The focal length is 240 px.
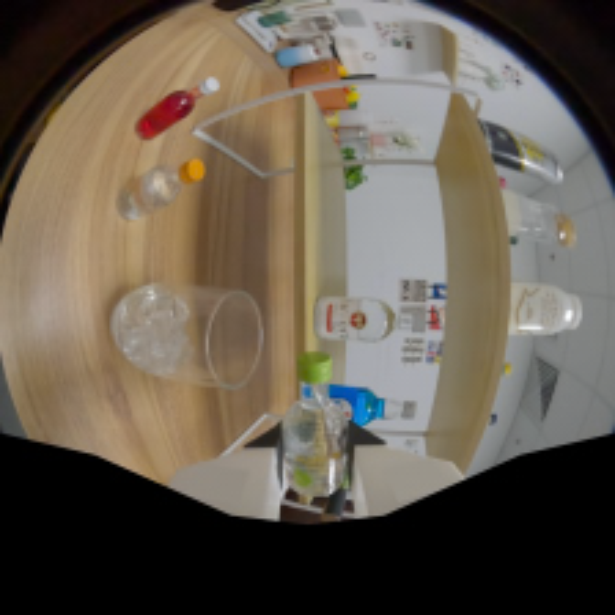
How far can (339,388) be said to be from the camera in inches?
8.72

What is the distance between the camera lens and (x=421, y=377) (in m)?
1.881

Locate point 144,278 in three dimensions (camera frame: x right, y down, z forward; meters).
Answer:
(-0.165, -0.031, 0.200)

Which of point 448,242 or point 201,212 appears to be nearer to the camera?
point 201,212

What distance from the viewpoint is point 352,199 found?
1.896 metres

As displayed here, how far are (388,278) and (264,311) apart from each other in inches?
64.61

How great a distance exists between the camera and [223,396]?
33.0 centimetres

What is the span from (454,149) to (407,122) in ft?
4.115

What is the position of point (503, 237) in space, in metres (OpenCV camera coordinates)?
(0.154, -0.056, 0.133)

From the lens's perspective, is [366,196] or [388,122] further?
[366,196]

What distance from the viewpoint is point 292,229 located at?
56.1cm

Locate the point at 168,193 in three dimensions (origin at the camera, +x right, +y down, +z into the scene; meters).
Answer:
(-0.107, -0.089, 0.146)

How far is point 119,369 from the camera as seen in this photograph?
169mm

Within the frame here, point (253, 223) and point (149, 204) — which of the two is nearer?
point (149, 204)

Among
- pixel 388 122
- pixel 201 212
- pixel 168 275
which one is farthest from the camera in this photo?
pixel 388 122

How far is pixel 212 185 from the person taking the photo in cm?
28.2

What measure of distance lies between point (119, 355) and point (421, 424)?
2387 millimetres

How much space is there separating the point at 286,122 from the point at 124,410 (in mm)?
676

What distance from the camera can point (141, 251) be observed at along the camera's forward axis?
7.57 inches

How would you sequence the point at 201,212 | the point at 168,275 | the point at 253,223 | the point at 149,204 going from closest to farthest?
the point at 149,204, the point at 168,275, the point at 201,212, the point at 253,223

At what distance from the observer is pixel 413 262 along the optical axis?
181.0cm

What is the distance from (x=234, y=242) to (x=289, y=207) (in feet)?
0.815

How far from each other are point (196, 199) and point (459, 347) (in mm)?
374
